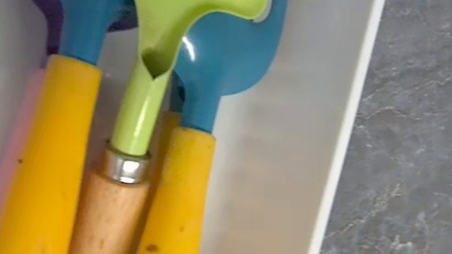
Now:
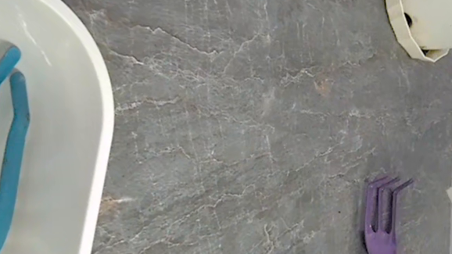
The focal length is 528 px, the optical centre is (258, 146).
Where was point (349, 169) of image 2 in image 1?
out of view
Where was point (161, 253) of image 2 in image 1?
[389, 121]
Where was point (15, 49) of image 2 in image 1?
out of view
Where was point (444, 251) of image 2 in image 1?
out of view
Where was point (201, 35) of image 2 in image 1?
out of view
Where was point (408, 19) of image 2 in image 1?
out of view
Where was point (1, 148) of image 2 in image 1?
out of view
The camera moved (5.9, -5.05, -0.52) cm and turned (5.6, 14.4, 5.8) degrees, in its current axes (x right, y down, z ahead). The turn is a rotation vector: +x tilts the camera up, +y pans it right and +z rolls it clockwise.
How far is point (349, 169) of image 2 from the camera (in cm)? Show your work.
In image 1: out of view, so can't triangulate
Estimated depth ≈ 50.4 cm
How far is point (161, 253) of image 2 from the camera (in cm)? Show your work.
In image 1: (389, 121)
Lens distortion: small, but non-square pixels can throw off triangulation
Estimated depth ≈ 33.7 cm
